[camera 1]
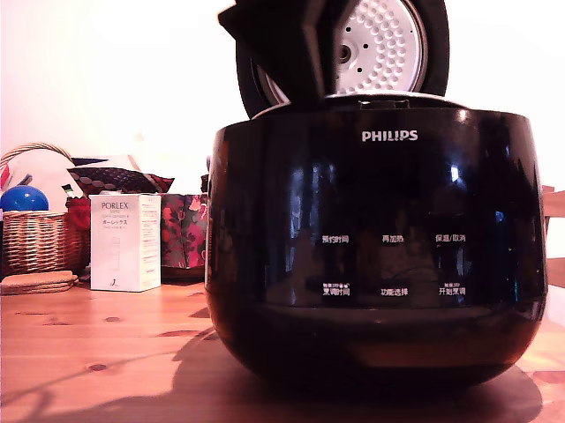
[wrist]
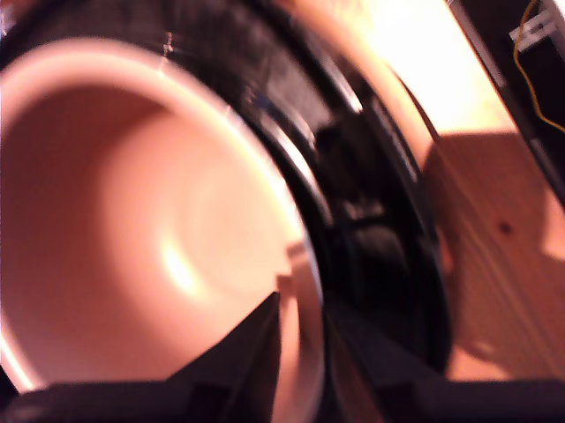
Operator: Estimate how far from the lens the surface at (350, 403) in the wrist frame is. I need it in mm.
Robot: 98
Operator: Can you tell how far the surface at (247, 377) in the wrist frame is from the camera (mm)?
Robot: 85
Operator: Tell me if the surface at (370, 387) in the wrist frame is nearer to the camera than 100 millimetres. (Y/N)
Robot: Y
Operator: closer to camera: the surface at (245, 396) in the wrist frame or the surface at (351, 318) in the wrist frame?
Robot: surface at (245, 396) in the wrist frame
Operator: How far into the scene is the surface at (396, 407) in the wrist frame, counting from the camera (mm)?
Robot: 64
